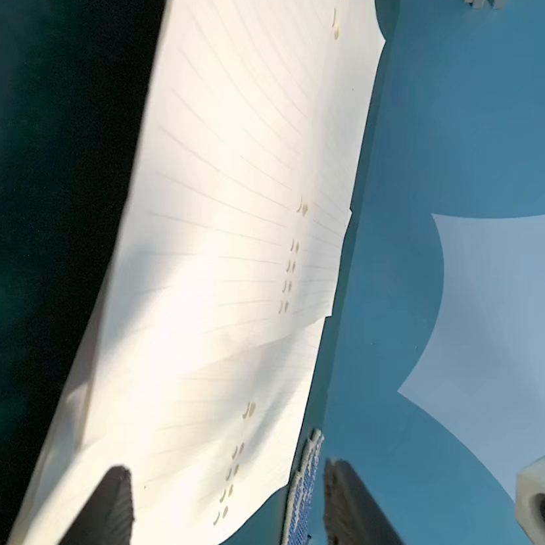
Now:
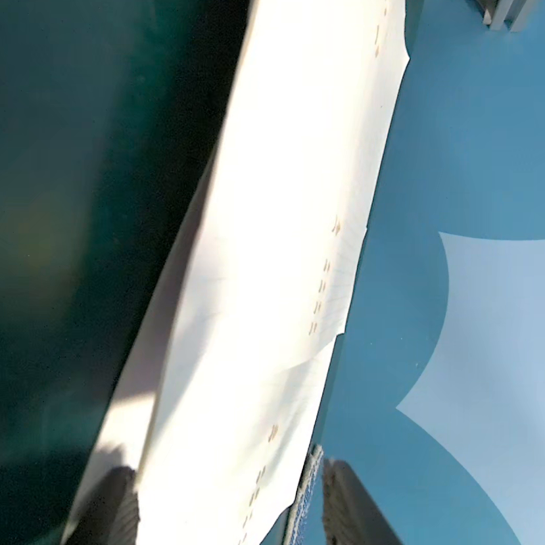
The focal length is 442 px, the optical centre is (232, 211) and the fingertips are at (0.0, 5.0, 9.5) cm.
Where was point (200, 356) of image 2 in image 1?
[140, 331]
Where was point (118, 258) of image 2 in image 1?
[32, 231]
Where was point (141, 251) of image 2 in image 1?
[60, 225]
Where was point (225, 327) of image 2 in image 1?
[170, 302]
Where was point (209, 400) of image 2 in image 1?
[155, 370]
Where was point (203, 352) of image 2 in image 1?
[144, 327]
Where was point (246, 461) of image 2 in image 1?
[215, 435]
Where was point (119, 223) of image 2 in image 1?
[30, 198]
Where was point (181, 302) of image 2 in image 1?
[112, 277]
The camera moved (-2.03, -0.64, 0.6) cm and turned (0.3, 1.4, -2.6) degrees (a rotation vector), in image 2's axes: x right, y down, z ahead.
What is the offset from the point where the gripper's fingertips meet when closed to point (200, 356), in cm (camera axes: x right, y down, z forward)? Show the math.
Match in image 1: (140, 331)
Lens distortion: small
Without the rotation = (140, 331) rotated by (-0.3, -1.4, 2.6) degrees = (123, 330)
Disparity in x = 123 - 200 = -77 px
Pixels from centre = 123 - 232 = -109 px
Depth = (focal length × move right - pixels from centre × move ahead) / disparity = (442 × (-2.03) - (-109) × 0.6) / (-77) = (-897.26 - (-65.4)) / (-77) = -831.86 / (-77) = 10.8 cm
Right of the camera ≈ -0.8 cm
Down from the camera ≈ 3.3 cm
Offset = (right, down, depth) - fingertips = (-0.8, 3.3, 10.8) - (0.0, 5.0, 9.5) = (-0.8, -1.7, 1.3) cm
Between the fingers? no
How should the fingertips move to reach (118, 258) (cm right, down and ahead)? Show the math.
Match in image 1: (32, 231)
Lens distortion: small
Without the rotation = (32, 231) rotated by (-0.3, -1.4, 2.6) degrees = (18, 224)
Disparity in x = 18 - 118 = -100 px
Pixels from centre = 18 - 232 = -214 px
Depth = (focal length × move right - pixels from centre × move ahead) / disparity = (442 × (-2.03) - (-214) × 0.6) / (-100) = (-897.26 - (-128.4)) / (-100) = -768.86 / (-100) = 7.7 cm
Right of the camera = (x - centre x) × depth / focal length = (118 - 232) × 7.7 / 442 = -2.0 cm
Down from the camera = (y - centre y) × depth / focal length = (258 - 211) × 7.7 / 442 = 0.8 cm
Offset = (right, down, depth) - fingertips = (-2.0, 0.8, 7.7) - (0.0, 5.0, 9.5) = (-2.0, -4.2, -1.8) cm
Between the fingers? no
